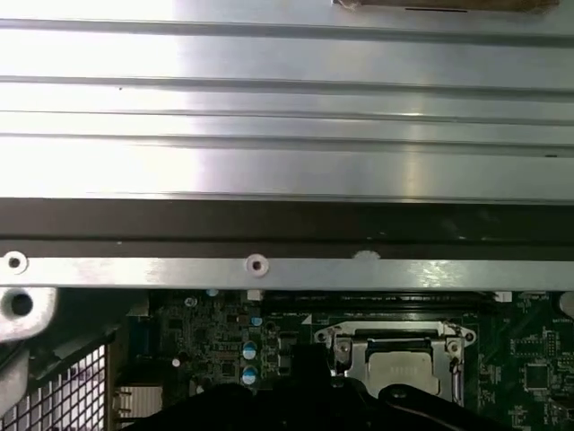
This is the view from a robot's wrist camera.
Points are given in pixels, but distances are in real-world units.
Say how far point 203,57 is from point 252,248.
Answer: 215 millimeters
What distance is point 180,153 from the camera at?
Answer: 248 millimeters
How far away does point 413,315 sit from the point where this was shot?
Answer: 222 millimeters
